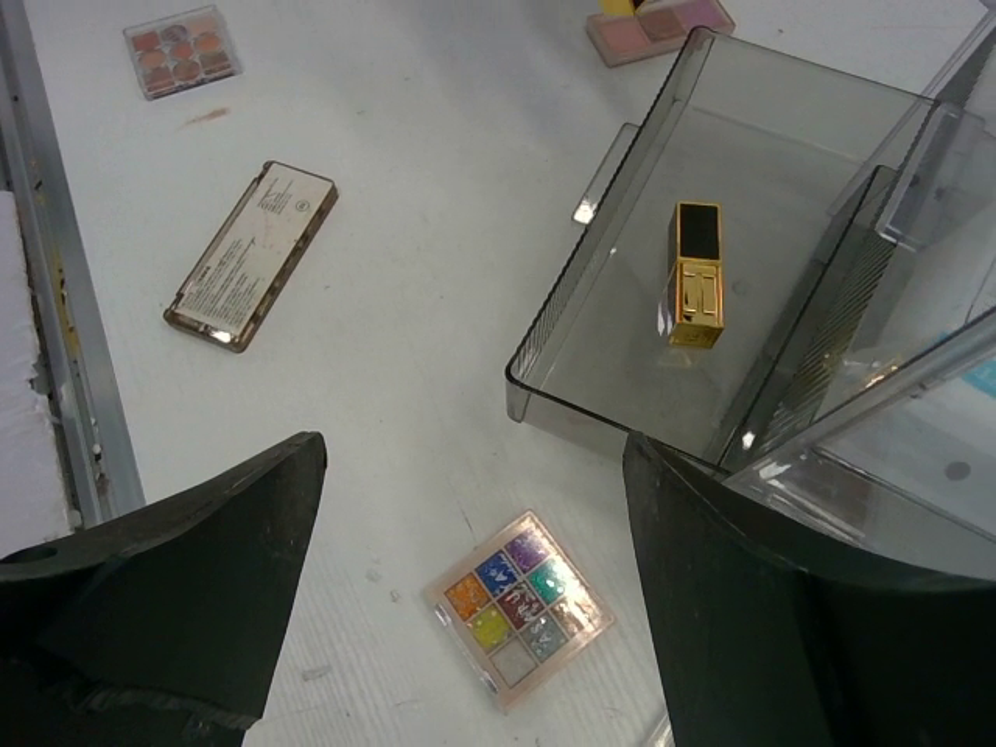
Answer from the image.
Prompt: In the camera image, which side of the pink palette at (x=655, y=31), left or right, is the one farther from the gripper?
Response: Right

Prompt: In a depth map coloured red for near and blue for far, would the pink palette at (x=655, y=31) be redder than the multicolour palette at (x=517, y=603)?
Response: No

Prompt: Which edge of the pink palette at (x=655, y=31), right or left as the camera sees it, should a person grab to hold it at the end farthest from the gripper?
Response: Right

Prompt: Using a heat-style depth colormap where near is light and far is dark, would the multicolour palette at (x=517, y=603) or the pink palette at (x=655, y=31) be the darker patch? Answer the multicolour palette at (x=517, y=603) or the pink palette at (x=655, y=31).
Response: The pink palette

